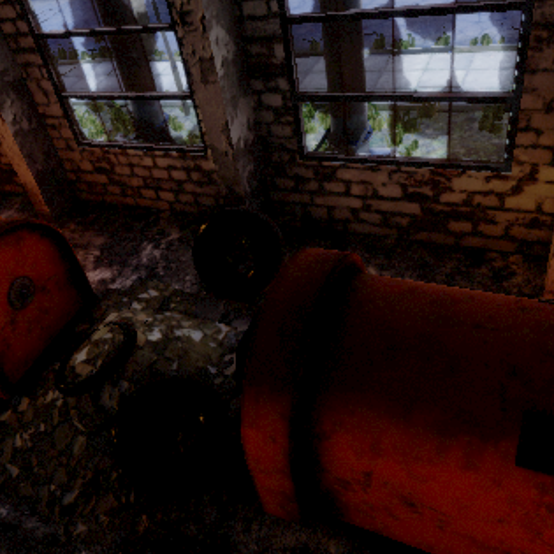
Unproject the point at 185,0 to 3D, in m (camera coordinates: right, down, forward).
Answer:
(-1.14, -3.36, 6.69)

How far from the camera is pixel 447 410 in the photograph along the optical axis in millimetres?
4574

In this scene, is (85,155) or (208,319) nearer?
(208,319)

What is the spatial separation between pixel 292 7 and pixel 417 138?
1038cm

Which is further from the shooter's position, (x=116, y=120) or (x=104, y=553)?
(x=116, y=120)

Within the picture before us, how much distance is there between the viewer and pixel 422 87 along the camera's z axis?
13652mm

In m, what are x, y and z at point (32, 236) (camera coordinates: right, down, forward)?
(-3.51, -0.58, 7.64)

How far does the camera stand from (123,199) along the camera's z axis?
10865 mm

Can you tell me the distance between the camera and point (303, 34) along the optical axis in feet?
58.0

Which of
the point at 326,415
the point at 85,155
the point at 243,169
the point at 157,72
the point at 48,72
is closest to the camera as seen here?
the point at 326,415

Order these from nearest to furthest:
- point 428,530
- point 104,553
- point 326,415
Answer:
point 326,415
point 428,530
point 104,553

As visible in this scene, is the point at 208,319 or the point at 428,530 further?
the point at 208,319

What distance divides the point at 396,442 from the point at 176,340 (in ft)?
12.2

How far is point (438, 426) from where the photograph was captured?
4593 mm

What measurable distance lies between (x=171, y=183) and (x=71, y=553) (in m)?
6.25

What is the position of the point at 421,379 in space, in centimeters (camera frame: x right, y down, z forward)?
(111, 81, 468)

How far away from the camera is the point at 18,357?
25.5ft

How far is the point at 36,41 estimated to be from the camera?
9.00 metres

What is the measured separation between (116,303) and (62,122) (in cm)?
376

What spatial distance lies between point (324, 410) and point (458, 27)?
47.1 feet

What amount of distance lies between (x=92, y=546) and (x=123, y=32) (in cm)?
705

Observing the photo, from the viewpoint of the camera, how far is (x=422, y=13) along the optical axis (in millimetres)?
6698

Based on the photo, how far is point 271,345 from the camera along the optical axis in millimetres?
4949
